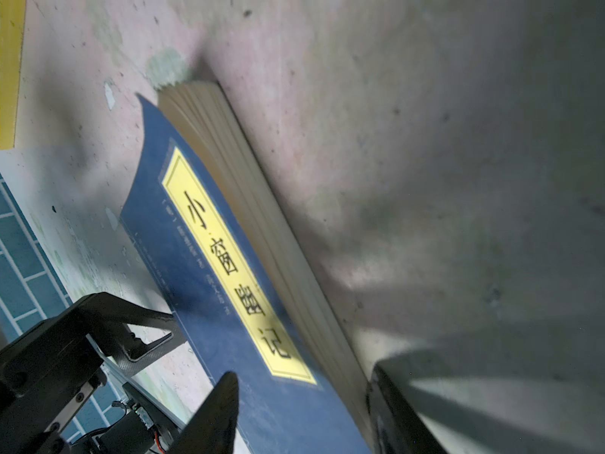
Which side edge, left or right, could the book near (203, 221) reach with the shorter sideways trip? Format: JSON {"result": "left"}
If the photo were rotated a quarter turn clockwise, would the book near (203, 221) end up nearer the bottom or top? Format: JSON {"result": "top"}
